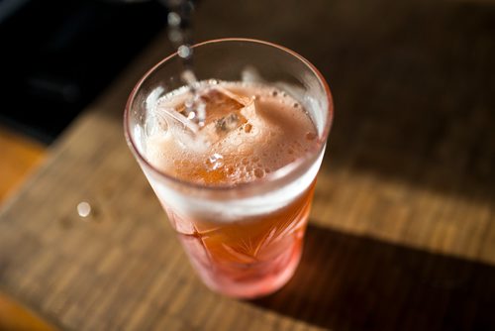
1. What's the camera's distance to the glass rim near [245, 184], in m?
approximately 0.29 meters
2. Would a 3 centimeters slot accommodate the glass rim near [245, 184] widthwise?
nope
